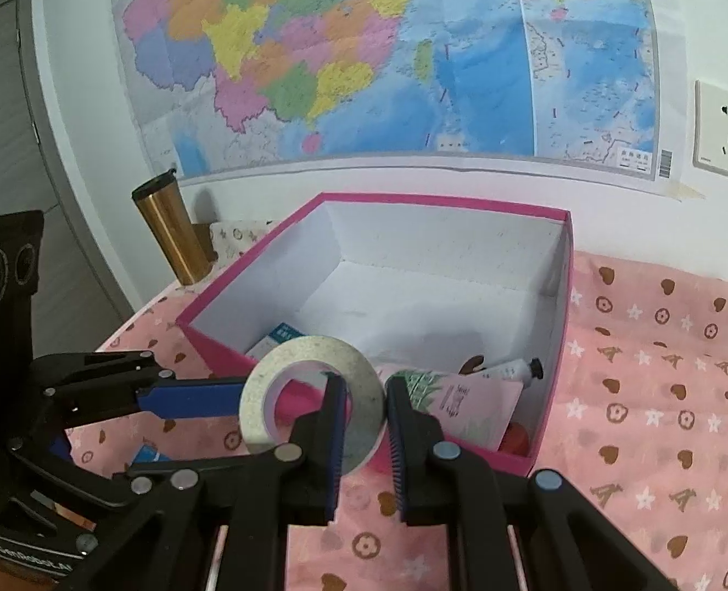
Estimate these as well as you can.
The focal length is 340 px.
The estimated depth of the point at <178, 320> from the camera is 26.4 centimeters.
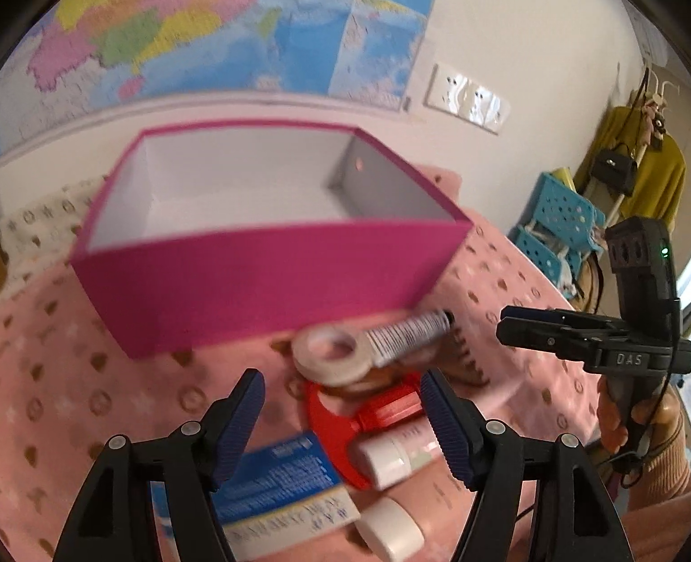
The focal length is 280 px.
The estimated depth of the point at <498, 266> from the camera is 38.9 centimeters.
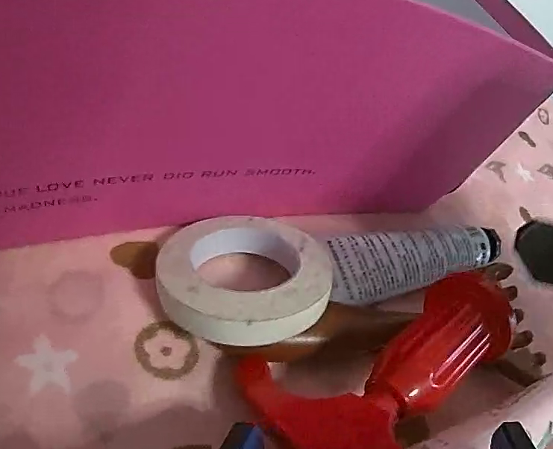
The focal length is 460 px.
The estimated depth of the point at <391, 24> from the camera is 12.3 centimeters.
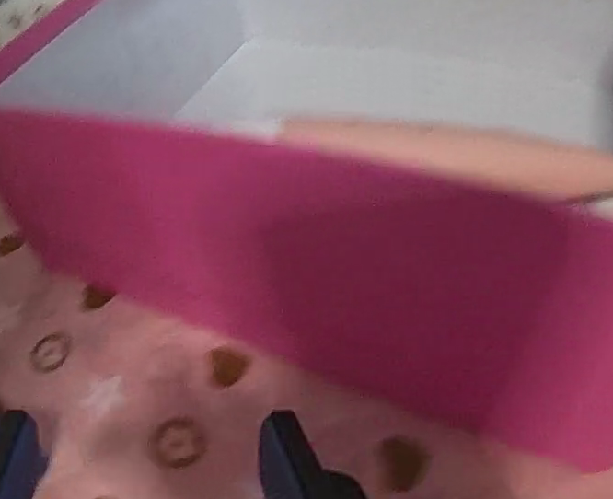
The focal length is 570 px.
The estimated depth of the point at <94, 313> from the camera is 24.3 centimeters.
